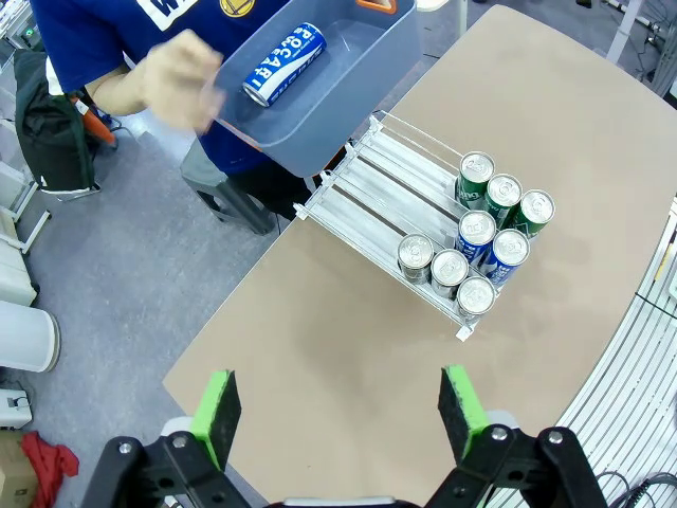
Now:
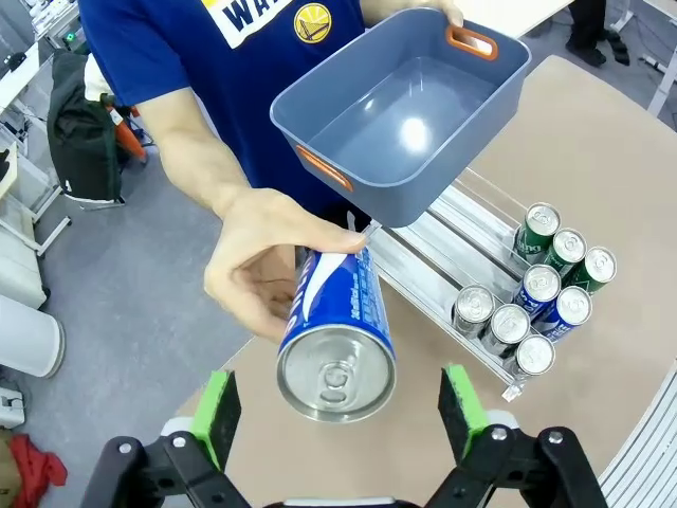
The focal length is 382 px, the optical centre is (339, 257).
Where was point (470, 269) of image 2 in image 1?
[415, 218]
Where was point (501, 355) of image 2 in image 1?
[450, 297]
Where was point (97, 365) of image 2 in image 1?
[93, 351]
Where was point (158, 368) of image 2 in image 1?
[150, 345]
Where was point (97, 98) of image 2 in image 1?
[61, 92]
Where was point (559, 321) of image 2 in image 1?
[496, 262]
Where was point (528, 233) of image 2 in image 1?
[464, 181]
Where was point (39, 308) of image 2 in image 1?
[31, 305]
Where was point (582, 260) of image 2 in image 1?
[518, 204]
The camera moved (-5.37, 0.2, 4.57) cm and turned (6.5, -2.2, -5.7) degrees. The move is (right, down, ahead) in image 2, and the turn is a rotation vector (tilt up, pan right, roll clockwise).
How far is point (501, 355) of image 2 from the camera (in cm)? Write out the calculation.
Same point in image 1: (450, 297)
Lens distortion: too large to triangulate
Depth ≈ 50.9 cm
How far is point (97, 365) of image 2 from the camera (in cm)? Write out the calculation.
Same point in image 1: (93, 351)
Lens distortion: too large to triangulate
Depth ≈ 167.6 cm
